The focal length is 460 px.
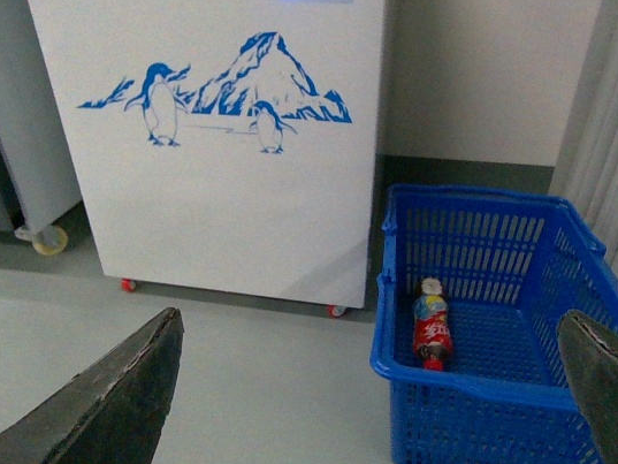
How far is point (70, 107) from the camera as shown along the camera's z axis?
742 millimetres

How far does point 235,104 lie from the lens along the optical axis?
67.7 cm

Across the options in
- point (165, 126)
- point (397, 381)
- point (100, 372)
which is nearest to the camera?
point (100, 372)

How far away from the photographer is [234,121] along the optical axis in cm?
69.2

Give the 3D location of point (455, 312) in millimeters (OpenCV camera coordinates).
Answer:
(284, 157, 881)

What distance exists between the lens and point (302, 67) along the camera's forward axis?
0.629 metres

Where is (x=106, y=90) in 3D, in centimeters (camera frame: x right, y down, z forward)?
(-31.0, -21.7, 70.8)

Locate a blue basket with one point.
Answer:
(502, 403)

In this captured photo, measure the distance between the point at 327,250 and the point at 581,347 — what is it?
0.680 metres

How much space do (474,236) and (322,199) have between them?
31.4cm

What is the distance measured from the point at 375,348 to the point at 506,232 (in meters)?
0.423

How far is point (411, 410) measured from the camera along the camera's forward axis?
1.837 ft

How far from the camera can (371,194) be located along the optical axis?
71.6 cm

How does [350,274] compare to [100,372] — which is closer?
[100,372]

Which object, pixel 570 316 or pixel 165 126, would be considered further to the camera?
pixel 165 126

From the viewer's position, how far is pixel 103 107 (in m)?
0.726

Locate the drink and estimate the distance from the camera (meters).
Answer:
(432, 325), 0.790 meters

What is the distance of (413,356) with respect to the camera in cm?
78.4
